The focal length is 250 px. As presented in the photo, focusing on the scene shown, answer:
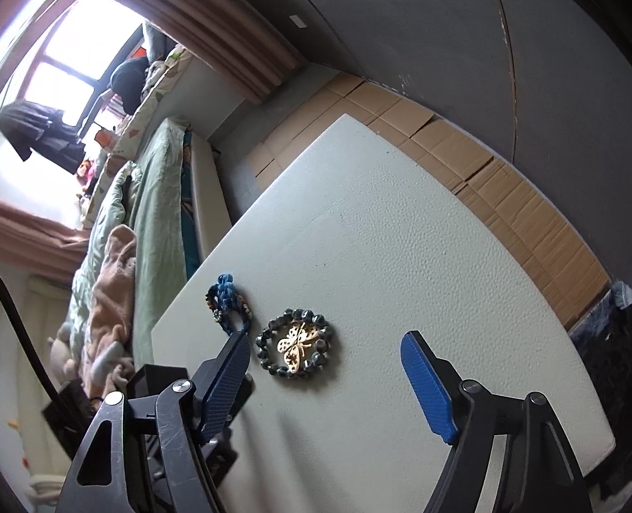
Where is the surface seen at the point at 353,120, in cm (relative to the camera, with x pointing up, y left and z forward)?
(13.5, -3.6, 22.4)

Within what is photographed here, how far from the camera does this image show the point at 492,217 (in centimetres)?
50.6

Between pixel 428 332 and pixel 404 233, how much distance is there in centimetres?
6.7

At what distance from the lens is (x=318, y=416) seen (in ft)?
0.52

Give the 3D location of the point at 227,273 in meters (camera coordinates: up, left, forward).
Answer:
(-0.018, 0.096, 0.266)

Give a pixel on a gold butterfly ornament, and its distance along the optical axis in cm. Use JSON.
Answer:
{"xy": [298, 346], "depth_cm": 18.1}

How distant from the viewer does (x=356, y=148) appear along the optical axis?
209 millimetres

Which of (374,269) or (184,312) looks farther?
(184,312)

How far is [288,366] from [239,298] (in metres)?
0.08

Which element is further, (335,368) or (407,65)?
(407,65)

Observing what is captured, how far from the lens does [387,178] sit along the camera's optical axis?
0.18 meters

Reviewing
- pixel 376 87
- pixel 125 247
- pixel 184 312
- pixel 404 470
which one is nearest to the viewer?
pixel 404 470

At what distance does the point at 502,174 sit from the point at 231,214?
42.19 inches

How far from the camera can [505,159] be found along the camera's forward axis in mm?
512

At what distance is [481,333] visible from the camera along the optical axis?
0.379 ft

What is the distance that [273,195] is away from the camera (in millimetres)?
259

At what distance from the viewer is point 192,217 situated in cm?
75.1

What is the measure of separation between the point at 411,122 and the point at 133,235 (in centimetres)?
92.6
